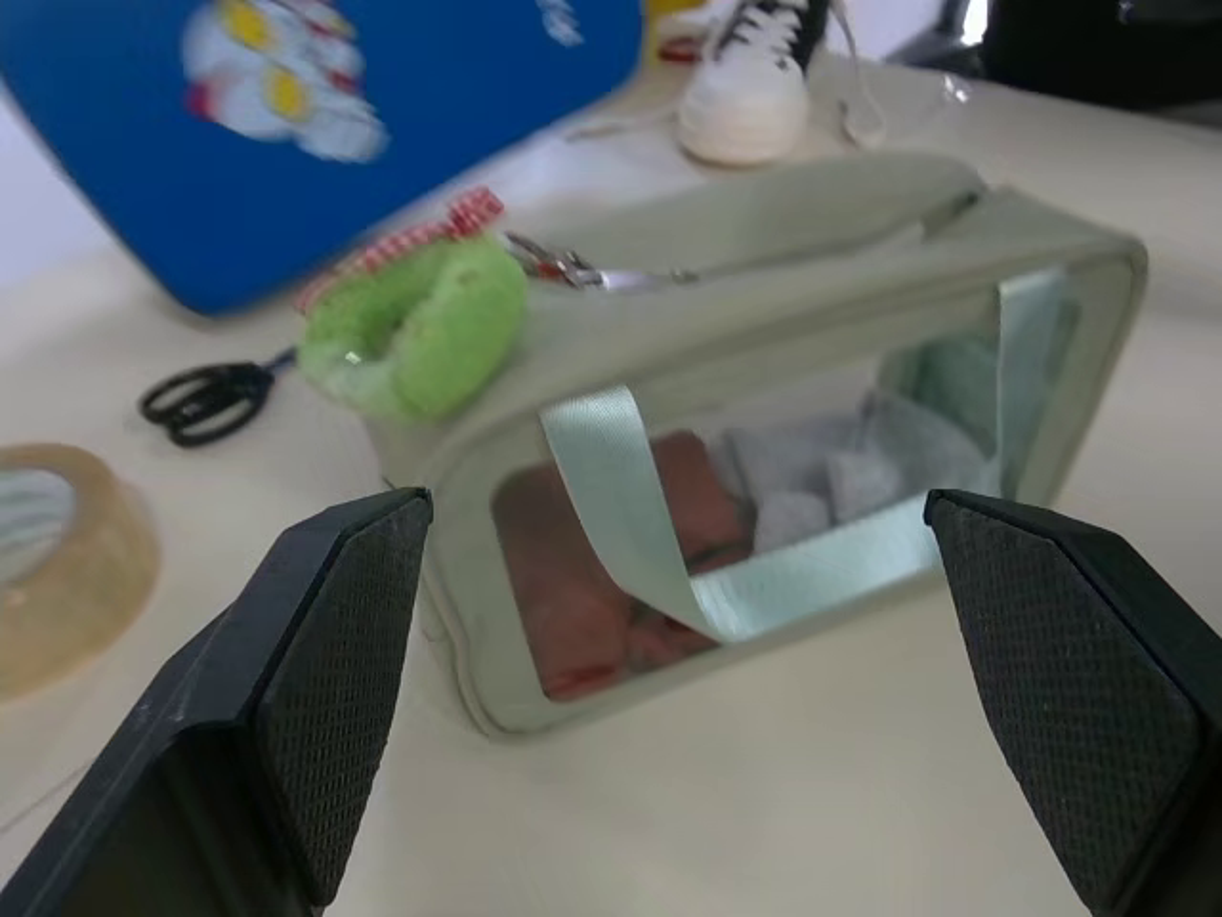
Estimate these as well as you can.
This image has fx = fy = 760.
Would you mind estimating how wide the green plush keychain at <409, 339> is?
In reality, the green plush keychain at <409, 339> is 5.9cm wide.
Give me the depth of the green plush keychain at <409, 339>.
The distance from the camera to the green plush keychain at <409, 339> comes out to 17.3cm.
